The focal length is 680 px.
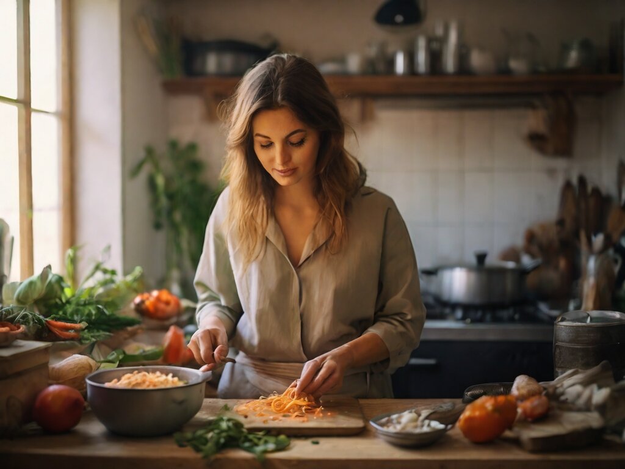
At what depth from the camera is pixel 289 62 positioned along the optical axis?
1647mm

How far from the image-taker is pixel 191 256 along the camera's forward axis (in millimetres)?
3295

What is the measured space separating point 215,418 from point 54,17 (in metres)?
1.94

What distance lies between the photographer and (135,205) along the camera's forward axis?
9.86 feet

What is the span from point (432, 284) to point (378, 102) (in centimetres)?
95

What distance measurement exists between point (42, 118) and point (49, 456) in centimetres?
165

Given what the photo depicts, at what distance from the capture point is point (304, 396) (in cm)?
145

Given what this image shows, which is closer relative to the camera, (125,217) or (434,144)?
(125,217)

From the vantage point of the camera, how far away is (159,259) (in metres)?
3.38

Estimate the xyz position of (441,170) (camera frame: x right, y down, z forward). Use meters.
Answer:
(0.64, -0.32, 3.39)

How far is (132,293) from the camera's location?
2.48 meters

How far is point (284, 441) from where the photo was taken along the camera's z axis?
49.8 inches

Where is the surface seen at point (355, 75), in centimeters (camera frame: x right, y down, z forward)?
(20, -75, 322)

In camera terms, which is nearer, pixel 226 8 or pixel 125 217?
pixel 125 217

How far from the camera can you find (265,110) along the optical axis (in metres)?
1.61

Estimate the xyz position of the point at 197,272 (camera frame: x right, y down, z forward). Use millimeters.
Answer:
(-317, 103, 1872)

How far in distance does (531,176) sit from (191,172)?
1.69 metres

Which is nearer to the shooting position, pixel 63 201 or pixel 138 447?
pixel 138 447

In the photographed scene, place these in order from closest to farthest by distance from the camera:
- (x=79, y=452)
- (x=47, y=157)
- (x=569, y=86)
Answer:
(x=79, y=452) < (x=47, y=157) < (x=569, y=86)

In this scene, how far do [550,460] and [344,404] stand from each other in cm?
47

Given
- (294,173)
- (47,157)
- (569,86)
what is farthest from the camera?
(569,86)

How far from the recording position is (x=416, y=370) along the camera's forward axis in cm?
278

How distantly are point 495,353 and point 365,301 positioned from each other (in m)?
1.26
